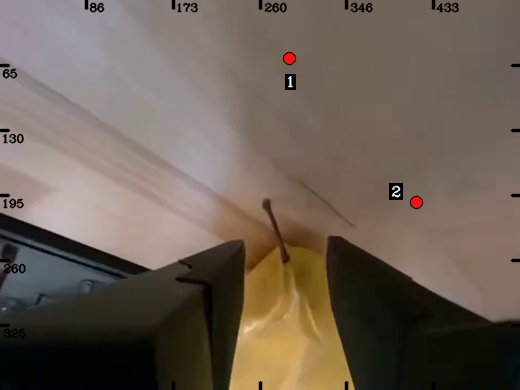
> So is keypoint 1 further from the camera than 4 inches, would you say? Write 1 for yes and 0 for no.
0
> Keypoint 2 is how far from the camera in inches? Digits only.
4.0
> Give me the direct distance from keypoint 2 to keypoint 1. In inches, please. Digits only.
2.4
